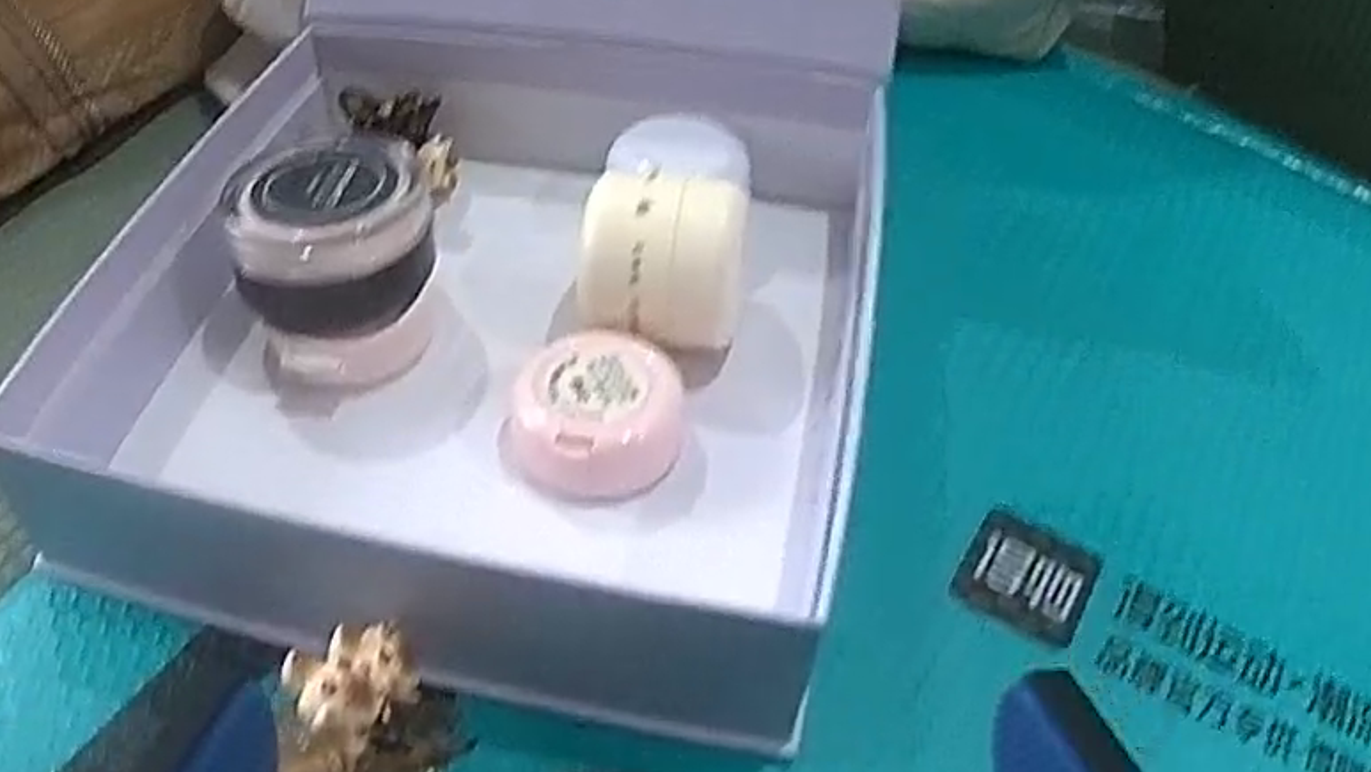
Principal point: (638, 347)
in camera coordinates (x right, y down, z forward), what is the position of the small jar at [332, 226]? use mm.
(-86, -46, 305)

